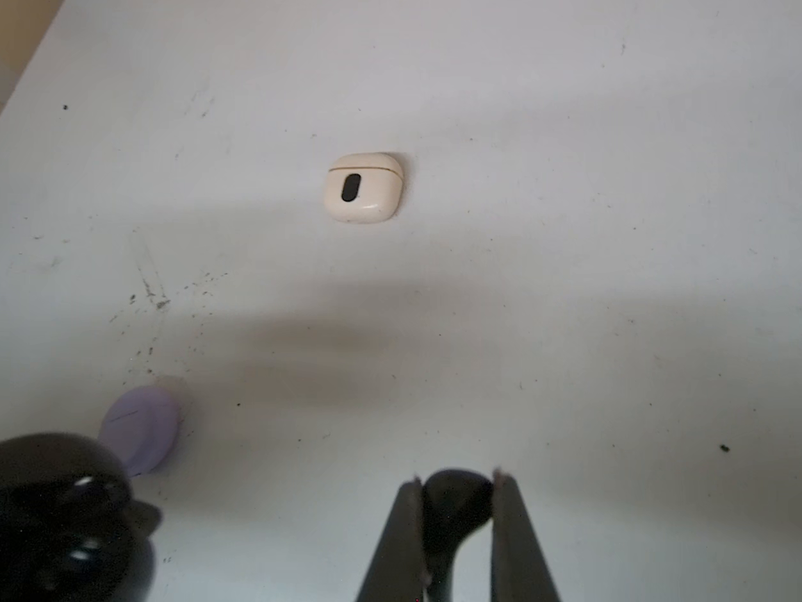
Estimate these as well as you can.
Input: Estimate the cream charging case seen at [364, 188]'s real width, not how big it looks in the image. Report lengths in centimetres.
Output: about 5.2 cm
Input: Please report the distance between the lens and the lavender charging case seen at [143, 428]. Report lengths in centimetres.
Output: about 25.7 cm
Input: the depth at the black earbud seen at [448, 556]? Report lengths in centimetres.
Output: about 8.7 cm
